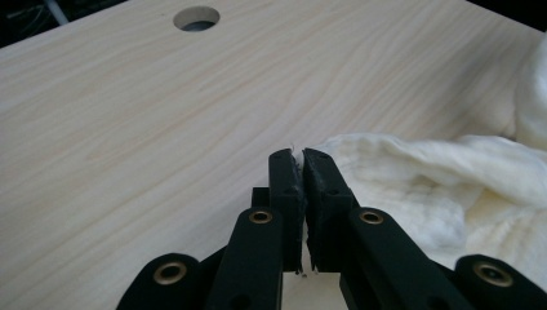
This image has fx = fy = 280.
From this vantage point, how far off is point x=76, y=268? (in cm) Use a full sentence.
The range from the camera to point x=76, y=268 is 16 cm.
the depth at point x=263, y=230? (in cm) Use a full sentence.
Along the camera's viewing axis, point x=263, y=230 is 7 cm out.
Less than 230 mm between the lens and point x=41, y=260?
Yes
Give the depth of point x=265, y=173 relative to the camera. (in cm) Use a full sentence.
Point x=265, y=173 is at a depth of 20 cm.
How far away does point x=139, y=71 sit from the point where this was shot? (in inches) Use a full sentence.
The distance from the camera to point x=139, y=71 is 10 in.
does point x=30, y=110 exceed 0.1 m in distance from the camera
Yes
